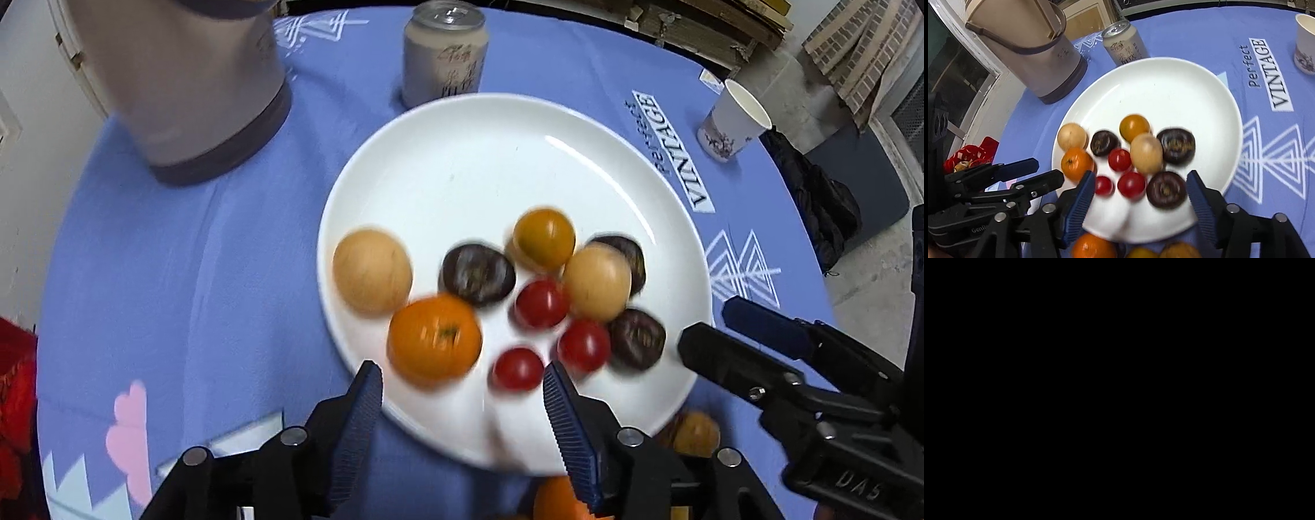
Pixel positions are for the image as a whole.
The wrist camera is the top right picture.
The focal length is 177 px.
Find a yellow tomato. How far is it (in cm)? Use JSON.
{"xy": [1135, 127], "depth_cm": 21.0}
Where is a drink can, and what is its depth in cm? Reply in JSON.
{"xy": [1125, 43], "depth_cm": 26.1}
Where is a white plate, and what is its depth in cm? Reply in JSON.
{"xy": [1166, 90], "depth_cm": 26.1}
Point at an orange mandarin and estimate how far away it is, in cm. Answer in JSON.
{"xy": [1076, 164], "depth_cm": 20.7}
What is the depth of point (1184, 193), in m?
0.16
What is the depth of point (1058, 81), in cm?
35.1
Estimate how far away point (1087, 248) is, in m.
0.14
